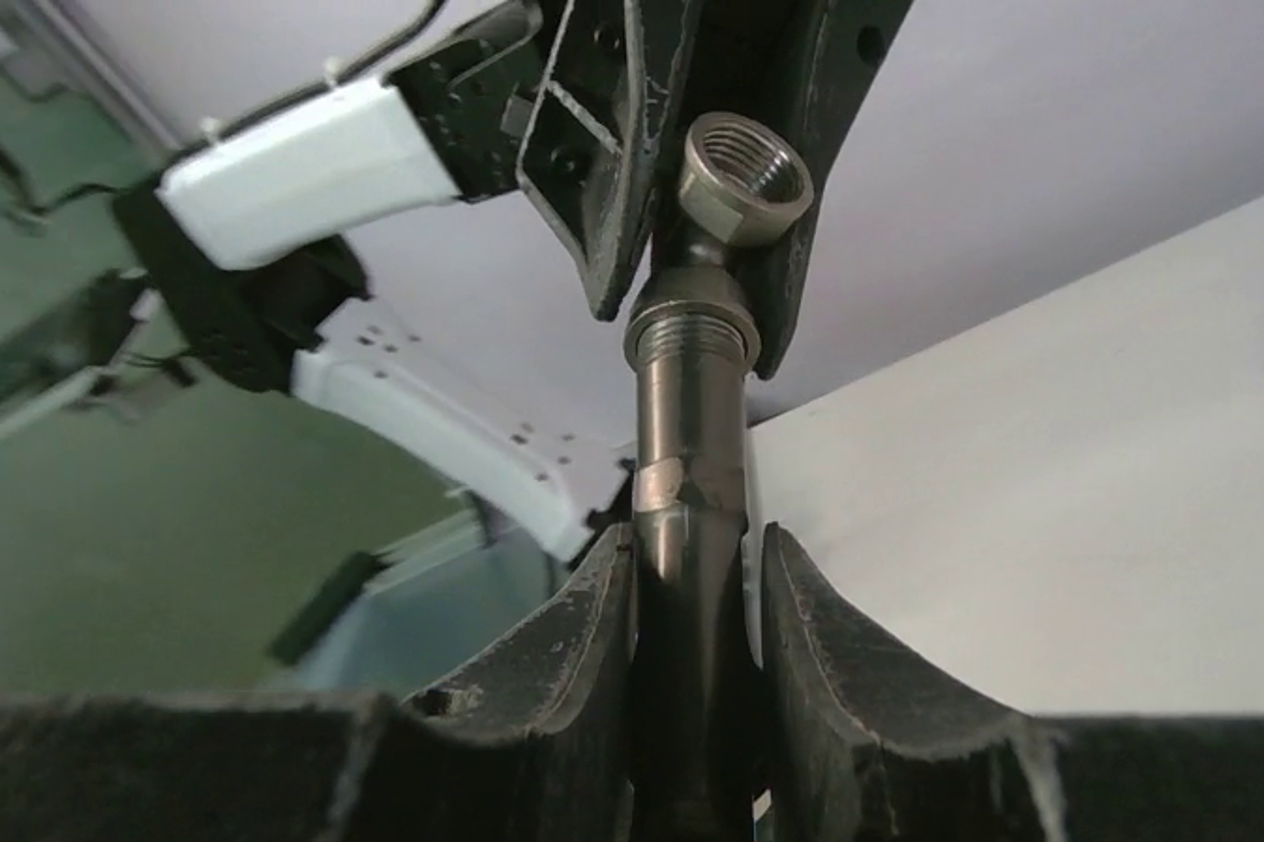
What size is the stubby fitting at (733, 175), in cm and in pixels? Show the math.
Real size ≈ 2.5 cm
Edge pixels: (689, 131), (787, 229)
Size in pixels = √((787 - 689)² + (229 - 131)²) = 139 px
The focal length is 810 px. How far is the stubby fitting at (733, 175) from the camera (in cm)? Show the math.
Distance from the camera = focal length × real size / size in pixels = 810 × 2.5 / 139 = 14.6 cm
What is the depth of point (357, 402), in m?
0.471
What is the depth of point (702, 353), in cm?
14.9
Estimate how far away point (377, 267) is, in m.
0.748
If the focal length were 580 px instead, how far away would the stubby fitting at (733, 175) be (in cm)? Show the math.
Distance from the camera = focal length × real size / size in pixels = 580 × 2.5 / 139 = 10.4 cm
